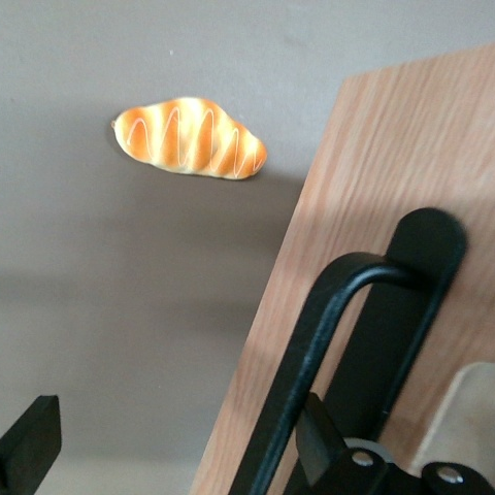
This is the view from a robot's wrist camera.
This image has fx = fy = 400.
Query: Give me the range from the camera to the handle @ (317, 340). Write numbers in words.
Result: five inches
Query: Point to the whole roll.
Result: (191, 137)
